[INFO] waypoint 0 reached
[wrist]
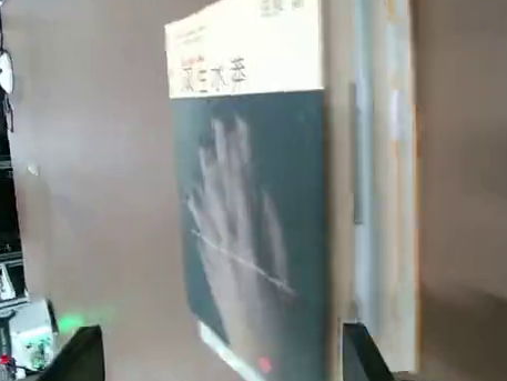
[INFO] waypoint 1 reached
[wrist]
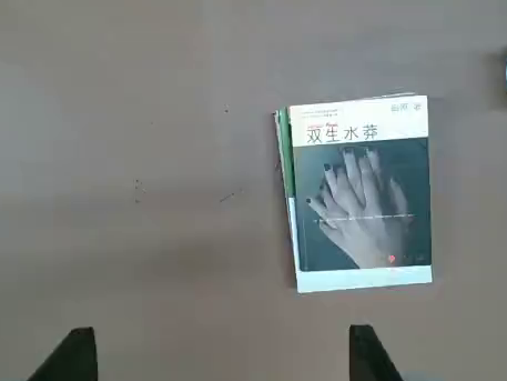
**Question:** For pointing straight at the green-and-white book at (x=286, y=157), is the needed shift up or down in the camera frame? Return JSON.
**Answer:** {"result": "up"}

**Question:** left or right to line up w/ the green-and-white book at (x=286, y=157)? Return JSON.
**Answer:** {"result": "right"}

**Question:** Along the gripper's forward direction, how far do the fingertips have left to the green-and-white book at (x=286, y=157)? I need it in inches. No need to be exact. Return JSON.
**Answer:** {"result_in": 16}

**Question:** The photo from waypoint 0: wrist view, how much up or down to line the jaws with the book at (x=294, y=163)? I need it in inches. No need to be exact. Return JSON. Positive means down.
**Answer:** {"down_in": -2}

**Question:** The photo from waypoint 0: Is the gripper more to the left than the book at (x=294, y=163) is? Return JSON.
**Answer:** {"result": true}

